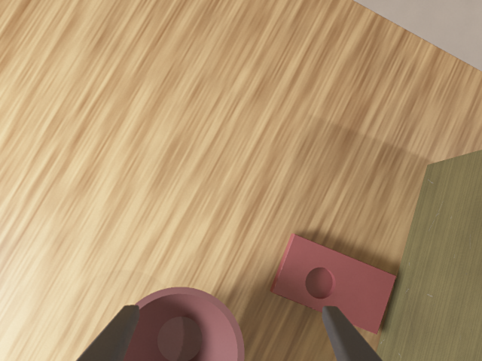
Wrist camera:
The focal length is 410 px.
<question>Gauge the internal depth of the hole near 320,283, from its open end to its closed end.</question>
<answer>6 millimeters</answer>
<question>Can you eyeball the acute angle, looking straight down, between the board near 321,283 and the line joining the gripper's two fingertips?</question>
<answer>21°</answer>
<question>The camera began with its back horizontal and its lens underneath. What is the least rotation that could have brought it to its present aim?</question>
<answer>9°</answer>
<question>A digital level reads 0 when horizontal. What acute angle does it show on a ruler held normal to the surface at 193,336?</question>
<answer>90°</answer>
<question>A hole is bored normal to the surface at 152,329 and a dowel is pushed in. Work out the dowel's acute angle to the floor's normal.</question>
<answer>59°</answer>
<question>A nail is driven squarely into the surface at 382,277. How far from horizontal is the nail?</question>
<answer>90°</answer>
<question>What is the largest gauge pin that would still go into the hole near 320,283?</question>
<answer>23 millimeters</answer>
